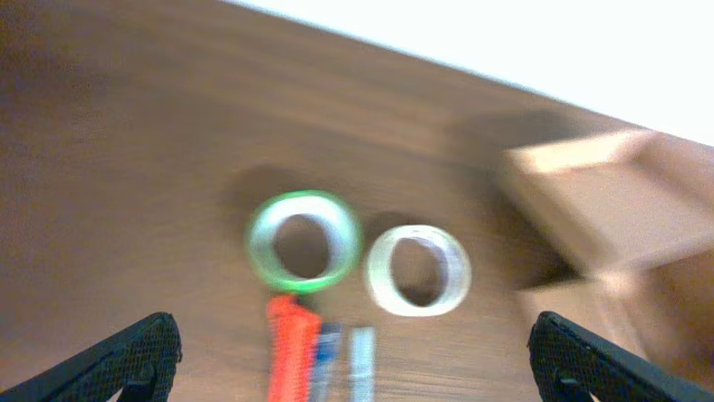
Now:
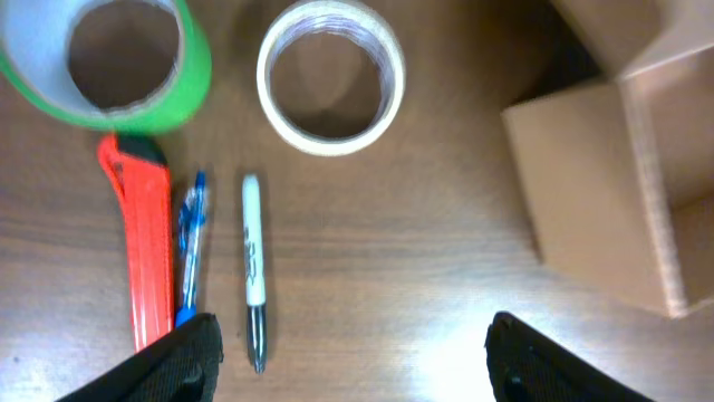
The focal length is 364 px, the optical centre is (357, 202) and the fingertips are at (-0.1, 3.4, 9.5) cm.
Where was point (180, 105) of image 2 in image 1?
[334, 278]
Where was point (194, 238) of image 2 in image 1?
[325, 369]
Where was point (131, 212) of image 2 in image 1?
[288, 345]
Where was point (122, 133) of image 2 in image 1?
[295, 291]
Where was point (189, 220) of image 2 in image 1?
[322, 355]
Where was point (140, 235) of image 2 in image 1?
[291, 362]
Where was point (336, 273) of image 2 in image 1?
out of view
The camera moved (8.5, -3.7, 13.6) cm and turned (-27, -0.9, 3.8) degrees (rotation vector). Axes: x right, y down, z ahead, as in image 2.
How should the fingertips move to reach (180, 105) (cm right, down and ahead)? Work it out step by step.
In image 1: (334, 278)
Lens distortion: small
Corrected for the turn = (334, 278) rotated by (27, 0.9, -3.8) degrees = (339, 104)
Disparity in x = 339 - 180 = 159 px
Pixels from centre = 339 - 357 = -18 px
Depth = (focal length * move right - pixels from centre * move ahead) / disparity = (364 * 8.5 - (-18) * 13.6) / 159 = (3094 - (-244.8)) / 159 = 3338.8 / 159 = 21.0 cm
Right of the camera = (x - centre x) * depth / focal length = (180 - 357) * 21.0 / 364 = -10.2 cm
Down from the camera = (y - centre y) * depth / focal length = (105 - 202) * 21.0 / 364 = -5.6 cm
Offset = (right, down, depth) - fingertips = (-10.2, -5.6, 21.0) - (-0.1, 3.4, 9.5) = (-10.1, -9.0, 11.5) cm
If I closed now, would that point be between the fingertips? no
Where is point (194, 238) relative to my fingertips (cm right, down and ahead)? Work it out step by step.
In image 1: (325, 369)
Lens distortion: small
Corrected for the turn = (325, 369) rotated by (27, 0.9, -3.8) degrees = (338, 188)
Disparity in x = 338 - 194 = 144 px
Pixels from centre = 338 - 357 = -19 px
Depth = (focal length * move right - pixels from centre * move ahead) / disparity = (364 * 8.5 - (-19) * 13.6) / 144 = (3094 - (-258.4)) / 144 = 3352.4 / 144 = 23.3 cm
Right of the camera = (x - centre x) * depth / focal length = (194 - 357) * 23.3 / 364 = -10.4 cm
Down from the camera = (y - centre y) * depth / focal length = (238 - 202) * 23.3 / 364 = 2.3 cm
Offset = (right, down, depth) - fingertips = (-10.4, 2.3, 23.3) - (-0.1, 3.4, 9.5) = (-10.3, -1.1, 13.8) cm
If I closed now, would that point be between the fingertips? no
